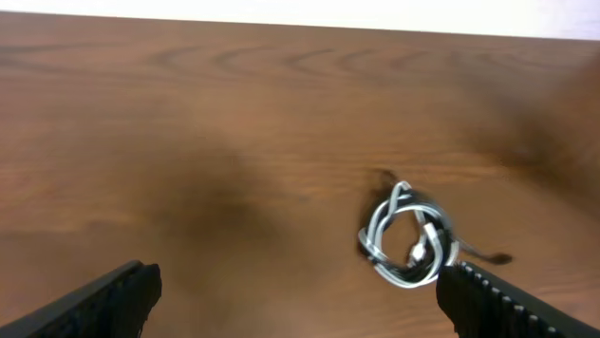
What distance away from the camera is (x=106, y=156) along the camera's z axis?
355 mm

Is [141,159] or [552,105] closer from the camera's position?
[141,159]

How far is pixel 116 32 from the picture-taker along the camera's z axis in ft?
1.51

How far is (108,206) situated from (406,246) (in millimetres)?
340

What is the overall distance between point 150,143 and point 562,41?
0.97 m

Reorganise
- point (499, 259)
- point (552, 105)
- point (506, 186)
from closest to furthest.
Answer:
point (499, 259) < point (506, 186) < point (552, 105)

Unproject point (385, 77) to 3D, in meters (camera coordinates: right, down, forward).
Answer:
(0.150, -0.160, 0.538)

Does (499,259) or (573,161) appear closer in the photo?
(499,259)

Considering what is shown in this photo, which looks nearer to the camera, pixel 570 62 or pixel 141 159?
pixel 141 159

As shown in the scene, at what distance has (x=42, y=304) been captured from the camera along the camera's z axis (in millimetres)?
270

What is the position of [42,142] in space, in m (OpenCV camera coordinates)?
(-0.292, -0.030, 0.347)

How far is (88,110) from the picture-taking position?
1.251 ft

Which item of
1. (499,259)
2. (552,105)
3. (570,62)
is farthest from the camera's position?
(570,62)

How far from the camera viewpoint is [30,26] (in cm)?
43.3

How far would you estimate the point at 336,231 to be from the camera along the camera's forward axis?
0.36 metres

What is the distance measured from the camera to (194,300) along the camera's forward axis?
29.6 centimetres

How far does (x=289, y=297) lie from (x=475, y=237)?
259 millimetres

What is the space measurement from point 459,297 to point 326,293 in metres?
0.25

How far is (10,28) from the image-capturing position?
1.388 ft

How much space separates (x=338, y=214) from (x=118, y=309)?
1.027 ft

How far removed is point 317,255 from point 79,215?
0.25m

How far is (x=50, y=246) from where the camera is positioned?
295 mm

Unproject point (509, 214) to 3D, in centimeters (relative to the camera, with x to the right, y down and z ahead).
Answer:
(29.7, 6.4, 43.2)
